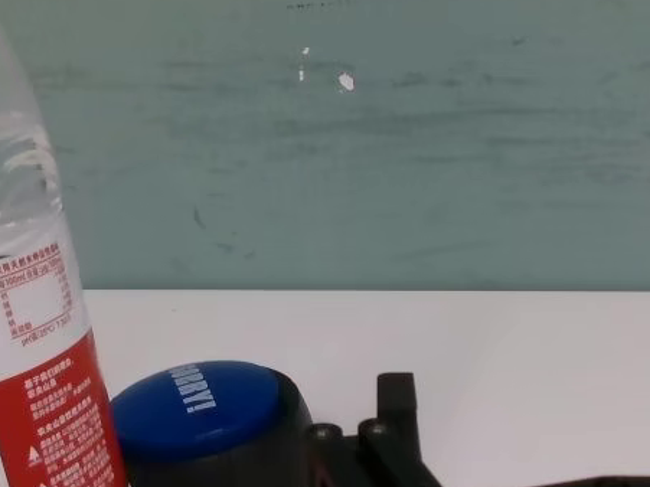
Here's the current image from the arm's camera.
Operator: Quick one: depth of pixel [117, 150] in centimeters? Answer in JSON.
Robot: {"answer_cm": 53.9}
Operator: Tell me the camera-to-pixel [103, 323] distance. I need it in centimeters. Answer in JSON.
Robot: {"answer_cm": 51.5}
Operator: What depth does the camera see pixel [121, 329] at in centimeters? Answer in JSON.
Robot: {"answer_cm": 50.1}
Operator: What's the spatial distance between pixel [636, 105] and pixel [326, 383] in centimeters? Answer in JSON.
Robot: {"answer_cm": 20.9}
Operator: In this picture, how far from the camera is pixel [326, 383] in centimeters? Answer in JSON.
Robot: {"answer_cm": 40.5}
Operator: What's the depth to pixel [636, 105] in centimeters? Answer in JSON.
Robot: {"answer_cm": 43.7}
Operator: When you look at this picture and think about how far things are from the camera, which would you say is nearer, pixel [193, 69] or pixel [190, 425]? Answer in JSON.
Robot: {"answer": "pixel [190, 425]"}
